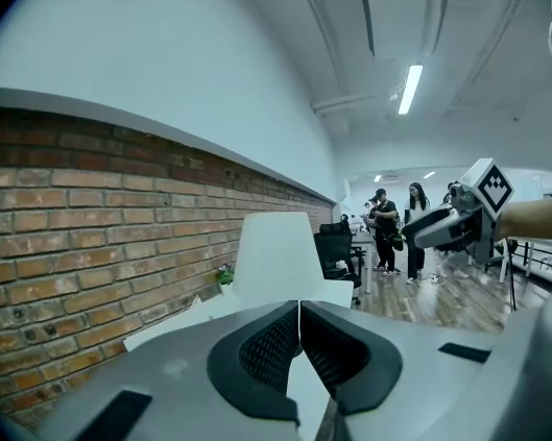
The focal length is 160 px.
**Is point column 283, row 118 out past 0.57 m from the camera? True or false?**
True

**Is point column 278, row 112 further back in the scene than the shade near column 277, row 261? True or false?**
True

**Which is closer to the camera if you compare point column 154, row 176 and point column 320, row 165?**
point column 154, row 176

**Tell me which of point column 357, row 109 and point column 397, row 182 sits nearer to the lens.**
point column 357, row 109

